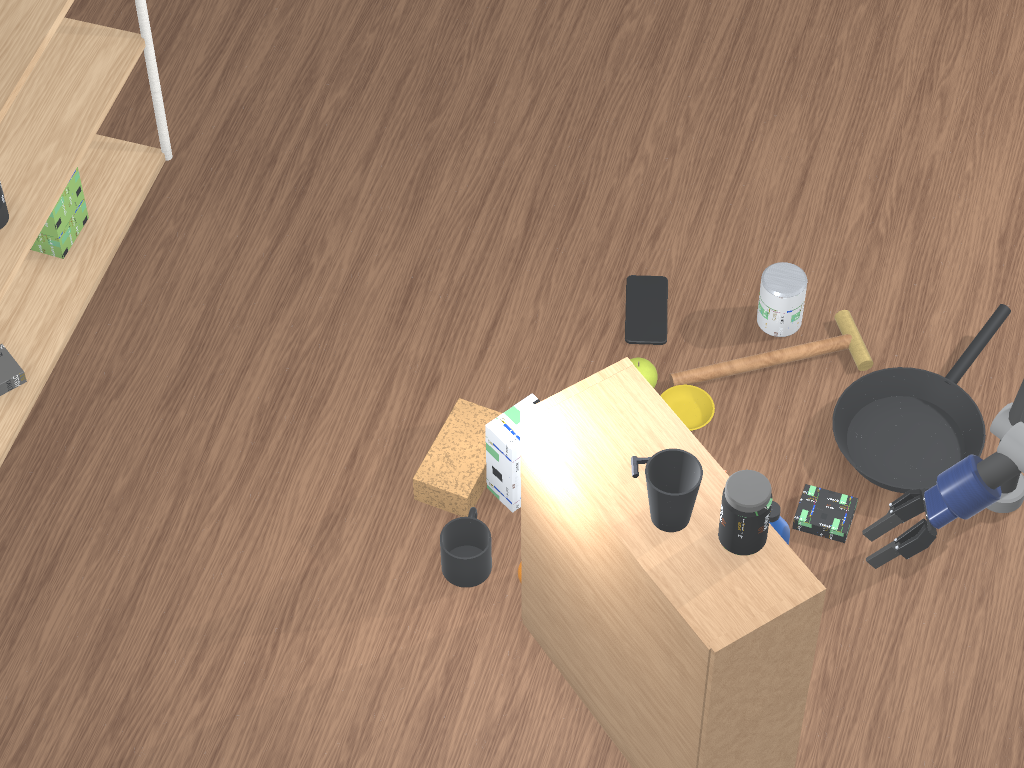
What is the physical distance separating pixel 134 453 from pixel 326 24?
1.004 m

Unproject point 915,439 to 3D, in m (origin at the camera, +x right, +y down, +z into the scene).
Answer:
(0.640, 0.088, 3.826)

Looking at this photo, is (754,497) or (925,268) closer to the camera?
(754,497)

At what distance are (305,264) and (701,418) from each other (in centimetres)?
73.0

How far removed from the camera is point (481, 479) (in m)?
3.742

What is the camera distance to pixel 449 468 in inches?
146.92

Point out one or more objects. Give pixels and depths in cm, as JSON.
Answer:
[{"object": "hammer", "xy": [785, 355], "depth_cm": 390.7}, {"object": "cup", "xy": [672, 488], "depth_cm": 311.6}]

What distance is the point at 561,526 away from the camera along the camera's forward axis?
3276 mm

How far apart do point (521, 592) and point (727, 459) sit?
1.455 feet

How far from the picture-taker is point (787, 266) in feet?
12.824

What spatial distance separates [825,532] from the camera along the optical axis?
370.5 centimetres

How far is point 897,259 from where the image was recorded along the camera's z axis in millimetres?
4061

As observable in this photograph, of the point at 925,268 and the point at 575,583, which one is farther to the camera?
the point at 925,268

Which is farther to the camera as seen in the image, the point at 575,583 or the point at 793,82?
the point at 793,82

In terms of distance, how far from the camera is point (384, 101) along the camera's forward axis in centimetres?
429.5

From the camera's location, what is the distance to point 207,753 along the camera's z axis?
3494mm

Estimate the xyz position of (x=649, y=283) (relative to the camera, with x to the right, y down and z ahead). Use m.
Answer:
(0.229, -0.168, 4.022)

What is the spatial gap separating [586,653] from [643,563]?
15.23 inches
